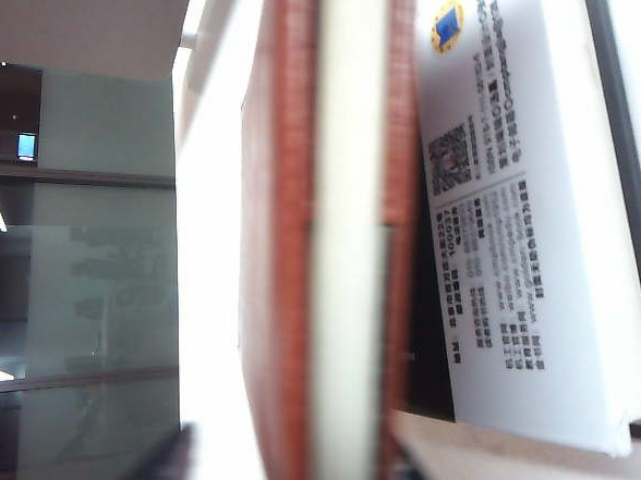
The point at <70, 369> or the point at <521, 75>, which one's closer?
point at <521, 75>
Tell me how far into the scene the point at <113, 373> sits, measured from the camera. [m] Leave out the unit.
2.90
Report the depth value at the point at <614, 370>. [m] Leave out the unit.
0.10
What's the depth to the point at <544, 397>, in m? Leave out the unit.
0.12
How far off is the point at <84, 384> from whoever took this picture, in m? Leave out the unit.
2.84
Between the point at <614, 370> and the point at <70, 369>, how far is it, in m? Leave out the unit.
3.17
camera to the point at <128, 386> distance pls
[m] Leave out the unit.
2.90
